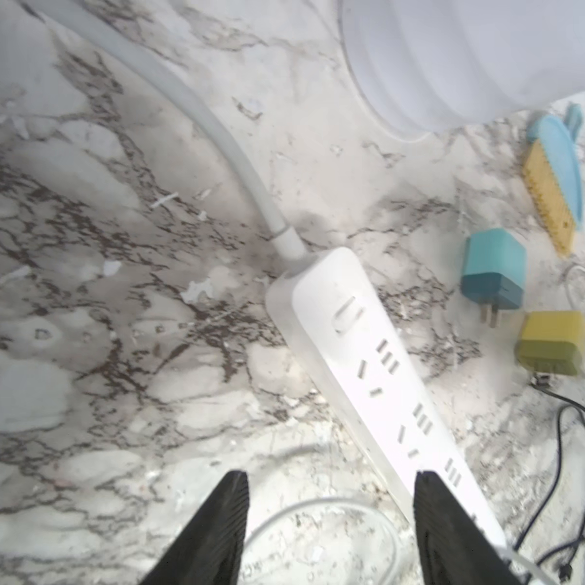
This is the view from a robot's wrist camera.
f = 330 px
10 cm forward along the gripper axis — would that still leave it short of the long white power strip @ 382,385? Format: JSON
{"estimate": false}
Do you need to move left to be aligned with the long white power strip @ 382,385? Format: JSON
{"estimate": false}
